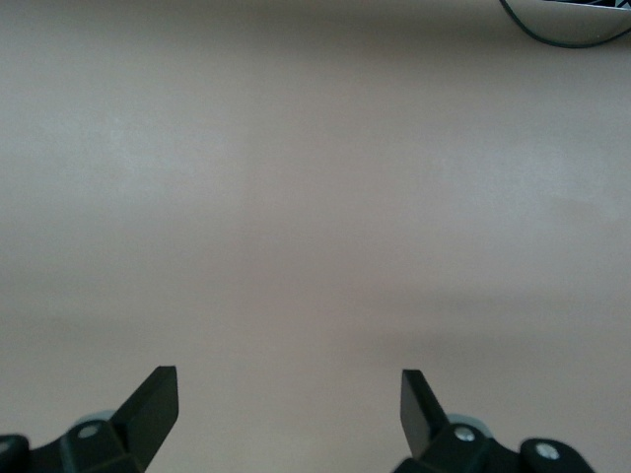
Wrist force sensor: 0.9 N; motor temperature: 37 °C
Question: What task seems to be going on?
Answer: No particular task is clear, as the gripper is empty and faces a bare surface.

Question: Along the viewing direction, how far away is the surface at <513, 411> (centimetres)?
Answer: In camera coordinates, the surface at <513, 411> has a depth of 60.6 centimeters.

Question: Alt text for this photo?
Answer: Two black gripper fingers over a plain, pale surface, with a dark cable at the top right.

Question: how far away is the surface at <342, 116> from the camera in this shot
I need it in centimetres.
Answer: Seen from the camera, the surface at <342, 116> lies at a depth of 56.2 centimeters.

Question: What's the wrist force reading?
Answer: 0.9 N

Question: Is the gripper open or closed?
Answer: The gripper is open, with a wide gap between its fingers.

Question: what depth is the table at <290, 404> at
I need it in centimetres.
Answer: Along the camera's viewing axis, the table at <290, 404> is 59.1 centimeters out.

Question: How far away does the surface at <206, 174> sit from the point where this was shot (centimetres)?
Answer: Relative to the camera, the surface at <206, 174> sits at a depth of 55.8 centimeters.

